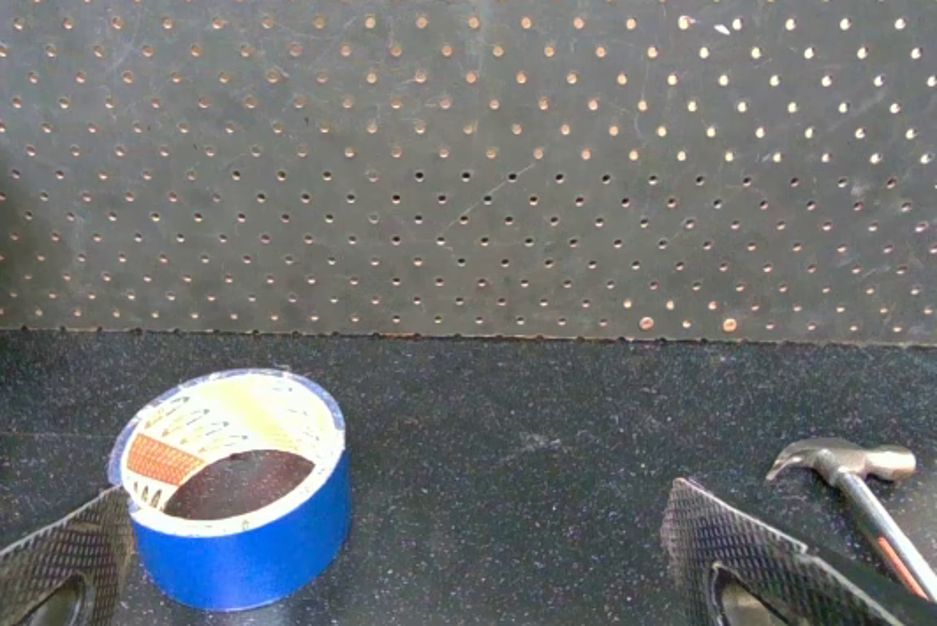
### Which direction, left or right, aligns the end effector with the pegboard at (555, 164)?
right

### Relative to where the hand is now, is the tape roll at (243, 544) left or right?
left

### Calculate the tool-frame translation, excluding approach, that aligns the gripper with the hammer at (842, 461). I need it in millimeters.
right: 200 / down: 108

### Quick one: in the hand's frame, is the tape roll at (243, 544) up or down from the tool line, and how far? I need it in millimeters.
down: 93

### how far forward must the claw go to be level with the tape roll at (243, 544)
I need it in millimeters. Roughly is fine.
65

